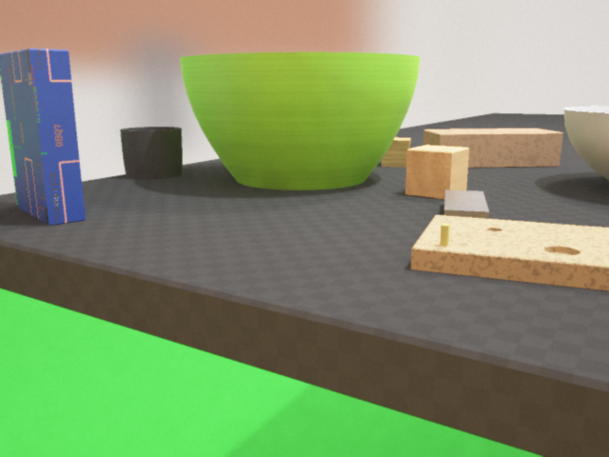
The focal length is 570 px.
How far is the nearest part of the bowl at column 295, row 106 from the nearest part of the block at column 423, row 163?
2.9 centimeters
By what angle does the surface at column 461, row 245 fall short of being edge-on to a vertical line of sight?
90 degrees
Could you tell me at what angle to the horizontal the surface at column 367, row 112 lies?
72 degrees
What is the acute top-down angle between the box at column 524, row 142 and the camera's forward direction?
86 degrees
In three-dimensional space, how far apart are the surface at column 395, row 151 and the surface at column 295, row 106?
20.5 centimeters
